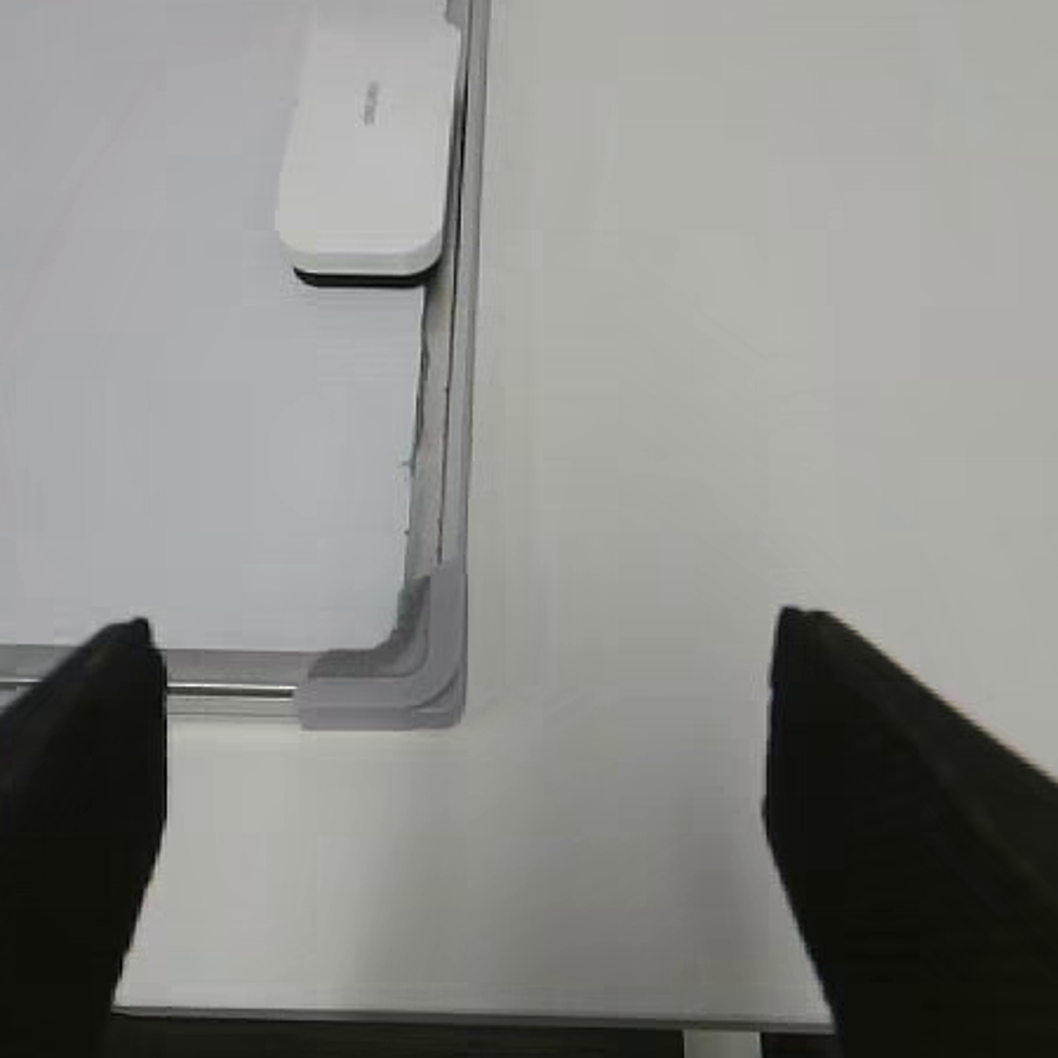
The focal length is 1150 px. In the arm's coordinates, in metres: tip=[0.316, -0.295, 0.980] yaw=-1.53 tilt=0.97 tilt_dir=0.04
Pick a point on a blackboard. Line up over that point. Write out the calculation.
Blackboard: at (384, 678)
Going straight down, the gripper lands at: (449, 963)
Error right in the image: about -0.019 m
Error up in the image: about 0.074 m
Image right, in the arm's axes = (cos(yaw), sin(yaw)) = (cos(-1.53), sin(-1.53)) = (0.041, -0.999)
Image up, in the arm's axes = (-sin(yaw), cos(yaw)) = (0.999, 0.041)
Move = error right * image right + error up * image up = -0.019 * (0.041, -0.999) + 0.074 * (0.999, 0.041) = (0.073, 0.022) m
Target = tip + move = (0.316, -0.295) + (0.073, 0.022) = (0.389, -0.273) m
Length of the move = sqrt(0.073^2 + 0.022^2) = 0.076 m
Lined up before moving (within 0.02 m)? 0.076 >= 0.02, so no
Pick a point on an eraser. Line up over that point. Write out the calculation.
Eraser: at (372, 146)
Going straight down, the gripper lands at: (449, 963)
Error right in the image: about -0.028 m
Error up in the image: about 0.291 m
Image right, in the arm's axes = (cos(yaw), sin(yaw)) = (cos(-1.53), sin(-1.53)) = (0.041, -0.999)
Image up, in the arm's axes = (-sin(yaw), cos(yaw)) = (0.999, 0.041)
Move = error right * image right + error up * image up = -0.028 * (0.041, -0.999) + 0.291 * (0.999, 0.041) = (0.290, 0.040) m
Target = tip + move = (0.316, -0.295) + (0.290, 0.040) = (0.606, -0.255) m
Length of the move = sqrt(0.290^2 + 0.040^2) = 0.293 m
Lined up before moving (within 0.02 m)? 0.293 >= 0.02, so no
